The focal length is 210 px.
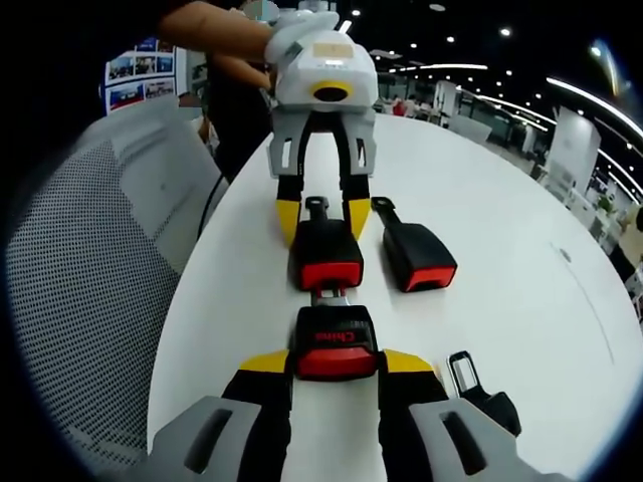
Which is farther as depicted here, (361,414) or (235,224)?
(235,224)

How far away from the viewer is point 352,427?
97mm

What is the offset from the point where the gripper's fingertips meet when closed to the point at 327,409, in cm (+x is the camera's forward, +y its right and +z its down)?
(-1.9, -0.5, 3.8)

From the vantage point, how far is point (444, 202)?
30.6cm

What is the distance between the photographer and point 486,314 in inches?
6.09

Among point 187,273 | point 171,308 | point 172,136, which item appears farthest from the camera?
point 172,136

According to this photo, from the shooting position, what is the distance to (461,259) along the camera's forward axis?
209 millimetres

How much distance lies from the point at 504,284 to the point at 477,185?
32.0 centimetres

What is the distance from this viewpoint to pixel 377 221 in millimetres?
253

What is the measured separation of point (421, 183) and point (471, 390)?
0.35 metres

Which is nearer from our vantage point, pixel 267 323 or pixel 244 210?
pixel 267 323

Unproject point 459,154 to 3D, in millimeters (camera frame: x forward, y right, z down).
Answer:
(607, 471, -342)

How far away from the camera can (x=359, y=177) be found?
188 mm

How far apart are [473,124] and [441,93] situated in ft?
15.55

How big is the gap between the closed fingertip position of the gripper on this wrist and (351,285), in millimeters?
56

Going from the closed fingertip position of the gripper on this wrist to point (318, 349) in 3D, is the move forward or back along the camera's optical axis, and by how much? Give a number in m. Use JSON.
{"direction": "back", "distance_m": 0.020}

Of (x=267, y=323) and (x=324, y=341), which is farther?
(x=267, y=323)

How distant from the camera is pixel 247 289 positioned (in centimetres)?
17.3

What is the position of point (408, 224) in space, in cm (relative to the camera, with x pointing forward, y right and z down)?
(20.8, 8.2, -2.5)

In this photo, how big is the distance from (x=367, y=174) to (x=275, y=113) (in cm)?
10.0

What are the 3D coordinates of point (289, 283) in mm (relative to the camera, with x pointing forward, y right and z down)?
(181, -33, 30)

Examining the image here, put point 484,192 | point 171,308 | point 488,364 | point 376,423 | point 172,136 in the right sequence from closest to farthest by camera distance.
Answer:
point 376,423
point 488,364
point 171,308
point 172,136
point 484,192

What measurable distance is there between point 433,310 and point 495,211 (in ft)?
0.97

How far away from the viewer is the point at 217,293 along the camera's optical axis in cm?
16.7

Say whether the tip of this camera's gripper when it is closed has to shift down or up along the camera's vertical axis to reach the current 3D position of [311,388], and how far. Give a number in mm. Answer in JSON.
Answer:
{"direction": "down", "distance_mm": 28}

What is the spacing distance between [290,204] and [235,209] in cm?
12.3

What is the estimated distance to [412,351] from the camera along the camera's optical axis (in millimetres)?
136
